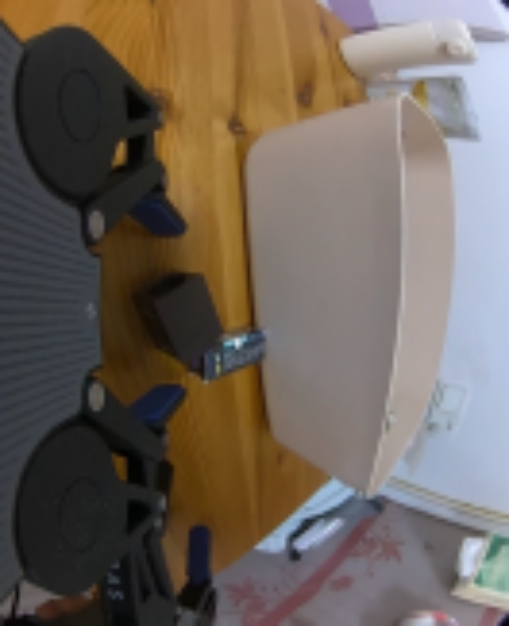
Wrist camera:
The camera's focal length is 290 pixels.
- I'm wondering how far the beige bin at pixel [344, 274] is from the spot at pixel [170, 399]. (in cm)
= 10.3
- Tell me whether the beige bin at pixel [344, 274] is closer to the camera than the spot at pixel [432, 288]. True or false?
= True
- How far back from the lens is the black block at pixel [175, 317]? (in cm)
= 13.8
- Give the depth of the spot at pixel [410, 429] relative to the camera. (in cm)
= 27.0
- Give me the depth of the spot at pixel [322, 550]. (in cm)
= 57.0
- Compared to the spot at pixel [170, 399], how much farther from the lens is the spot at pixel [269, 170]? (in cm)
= 4.4
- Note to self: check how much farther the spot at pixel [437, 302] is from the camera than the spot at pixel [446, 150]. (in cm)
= 7.8
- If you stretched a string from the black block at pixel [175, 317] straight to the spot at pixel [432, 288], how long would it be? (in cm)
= 28.0
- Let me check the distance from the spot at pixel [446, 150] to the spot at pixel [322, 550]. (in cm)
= 87.4
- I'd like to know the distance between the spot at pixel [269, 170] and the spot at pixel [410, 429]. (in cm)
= 29.2
